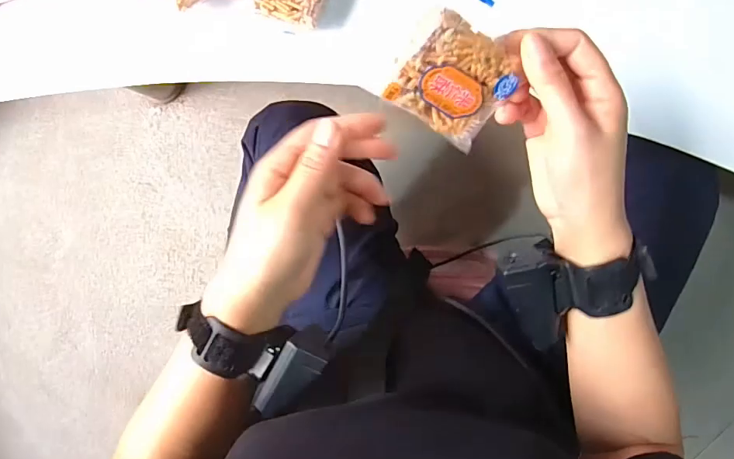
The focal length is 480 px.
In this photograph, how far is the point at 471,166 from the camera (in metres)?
0.883

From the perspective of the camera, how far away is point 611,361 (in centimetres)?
28.5

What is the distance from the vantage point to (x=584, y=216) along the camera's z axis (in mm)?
261

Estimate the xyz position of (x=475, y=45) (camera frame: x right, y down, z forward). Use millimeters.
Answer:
(63, -100, 245)

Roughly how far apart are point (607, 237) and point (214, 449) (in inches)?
11.57

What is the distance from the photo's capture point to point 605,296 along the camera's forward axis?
0.268m

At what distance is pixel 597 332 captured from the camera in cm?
29.1

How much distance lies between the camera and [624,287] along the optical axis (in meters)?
0.266

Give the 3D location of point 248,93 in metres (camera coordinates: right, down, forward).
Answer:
(-0.221, -0.270, 0.893)

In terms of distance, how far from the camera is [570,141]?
0.246 meters

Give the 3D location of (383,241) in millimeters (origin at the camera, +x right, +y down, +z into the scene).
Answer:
(19, 13, 545)

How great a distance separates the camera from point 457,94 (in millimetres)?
267

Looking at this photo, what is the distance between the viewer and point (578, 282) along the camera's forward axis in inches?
11.13
